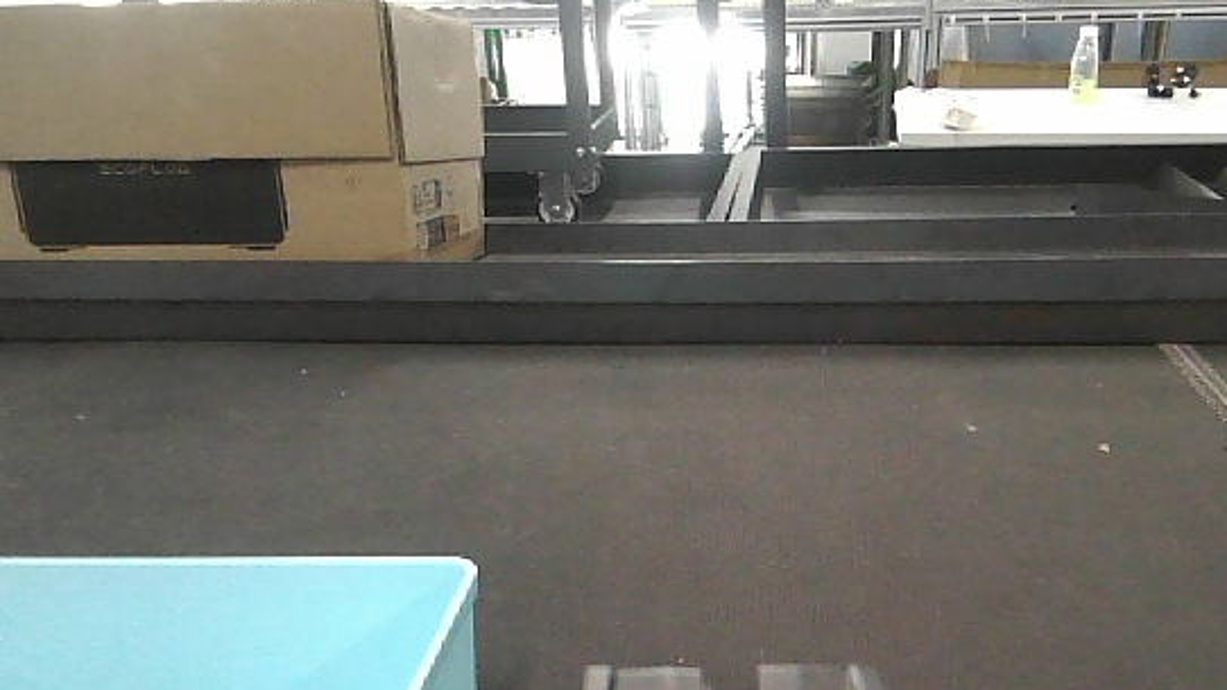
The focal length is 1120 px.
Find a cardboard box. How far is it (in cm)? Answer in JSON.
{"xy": [198, 127], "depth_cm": 96.6}
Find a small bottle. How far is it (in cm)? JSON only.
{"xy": [1078, 87], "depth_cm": 221.1}
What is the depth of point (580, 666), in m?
0.578
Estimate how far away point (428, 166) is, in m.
1.036
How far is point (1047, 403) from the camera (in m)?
0.846
